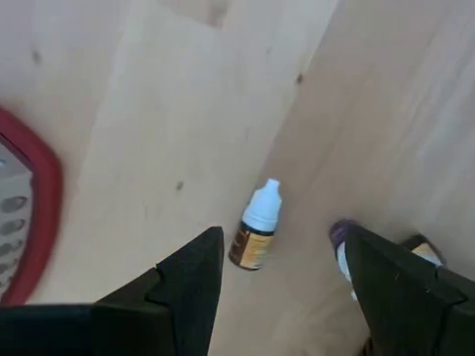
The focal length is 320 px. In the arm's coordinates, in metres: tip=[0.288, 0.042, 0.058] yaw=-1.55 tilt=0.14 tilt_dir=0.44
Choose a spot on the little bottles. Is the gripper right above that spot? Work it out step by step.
Little bottles: at (255, 230)
Spot straight below the gripper: (279, 199)
Offset right in the picture ~ -0.011 m
Offset up in the picture ~ -0.016 m
Picture right, in the arm's axes = (cos(yaw), sin(yaw)) = (cos(-1.55), sin(-1.55)) = (0.021, -1.000)
Picture up, in the arm's axes = (-sin(yaw), cos(yaw)) = (1.000, 0.021)
Move = offset right * picture right + offset up * picture up = -0.011 * (0.021, -1.000) + (-0.016) * (1.000, 0.021) = (-0.016, 0.011) m
New position = tip + move = (0.288, 0.042) + (-0.016, 0.011) = (0.272, 0.053) m
Distance to move = sqrt((-0.016)**2 + 0.011**2) = 0.019 m
Lined up (within 0.02 m)? 0.019 < 0.02, so yes
